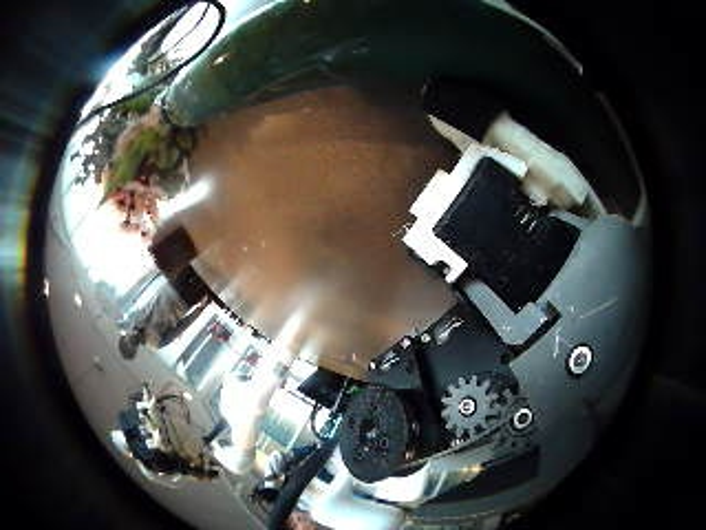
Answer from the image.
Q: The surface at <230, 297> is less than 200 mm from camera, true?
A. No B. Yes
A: A
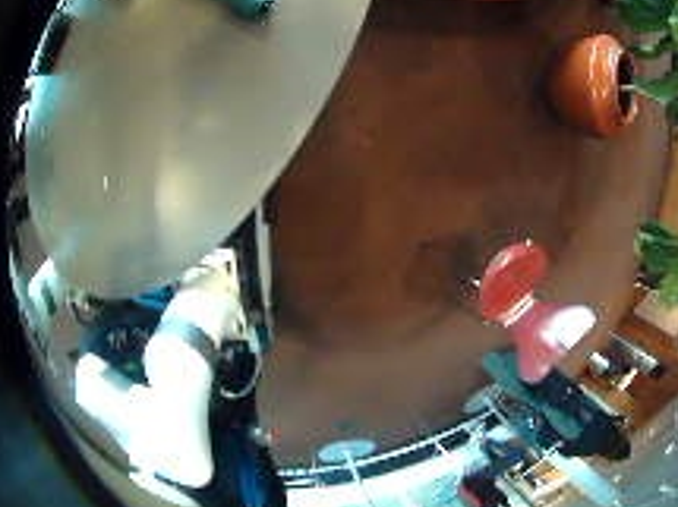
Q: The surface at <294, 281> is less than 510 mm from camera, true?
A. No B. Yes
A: A
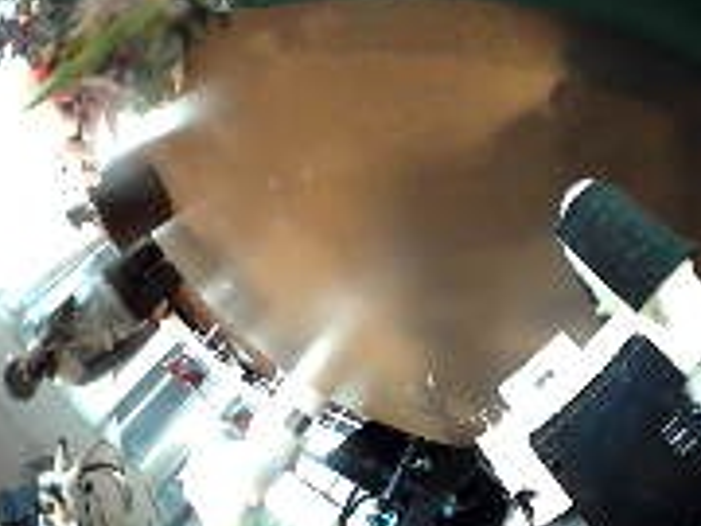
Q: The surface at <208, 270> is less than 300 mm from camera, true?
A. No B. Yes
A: A
